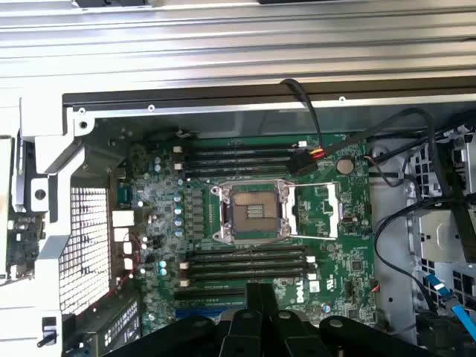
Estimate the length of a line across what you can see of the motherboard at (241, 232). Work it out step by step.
Physical size ≈ 28.6 cm
Opposite edges: (136, 237), (370, 226)
Size in pixels = √((370 - 136)² + (237 - 226)²) = 234 px
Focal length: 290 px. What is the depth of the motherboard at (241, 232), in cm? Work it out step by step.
Distance = focal length × physical size / size in pixels = 290 × 28.6 / 234 = 35.4 cm
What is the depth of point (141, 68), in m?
0.383
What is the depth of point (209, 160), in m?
0.358
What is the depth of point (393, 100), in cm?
20.9
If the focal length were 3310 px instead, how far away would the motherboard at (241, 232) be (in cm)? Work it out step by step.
Distance = focal length × physical size / size in pixels = 3310 × 28.6 / 234 = 404.6 cm
